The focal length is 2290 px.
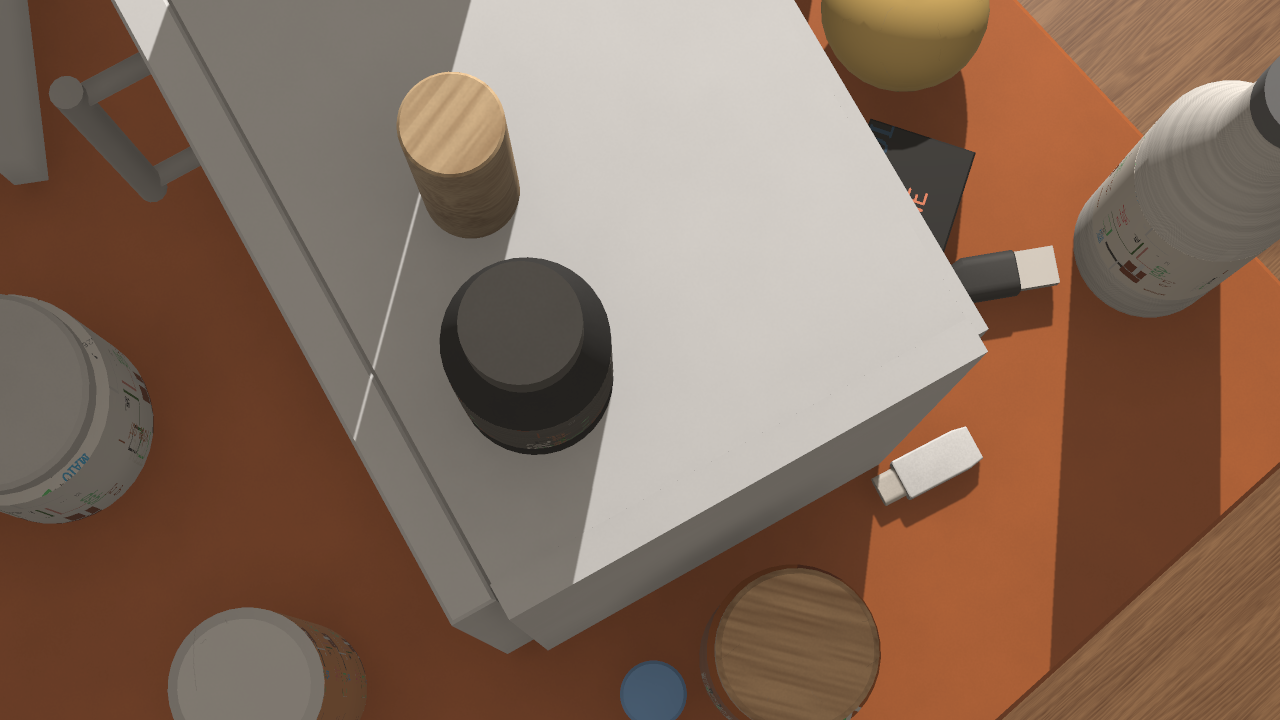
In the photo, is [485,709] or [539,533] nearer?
[539,533]

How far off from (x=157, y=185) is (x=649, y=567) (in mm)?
244

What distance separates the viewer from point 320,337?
0.636 meters

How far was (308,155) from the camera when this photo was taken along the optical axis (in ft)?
2.114

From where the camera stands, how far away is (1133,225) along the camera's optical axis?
83.3cm

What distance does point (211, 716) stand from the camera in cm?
76.9

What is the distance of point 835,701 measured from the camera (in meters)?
0.783

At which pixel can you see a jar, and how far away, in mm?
(790, 648), 786 mm

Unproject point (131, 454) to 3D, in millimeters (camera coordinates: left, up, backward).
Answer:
(197, -37, -886)

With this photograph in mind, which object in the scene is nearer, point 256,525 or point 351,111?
point 351,111

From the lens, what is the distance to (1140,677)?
1.571 m

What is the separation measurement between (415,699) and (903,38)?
1.053ft

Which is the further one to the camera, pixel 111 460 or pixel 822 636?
pixel 111 460

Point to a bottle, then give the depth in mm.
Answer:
(529,354), 545 mm

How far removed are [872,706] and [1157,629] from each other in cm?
72.5

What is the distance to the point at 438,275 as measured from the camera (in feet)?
2.097

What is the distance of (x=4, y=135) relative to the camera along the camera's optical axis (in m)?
0.867

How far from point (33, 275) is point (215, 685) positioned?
0.778 feet

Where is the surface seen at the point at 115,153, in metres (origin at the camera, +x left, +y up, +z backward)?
(0.179, 0.071, -0.784)
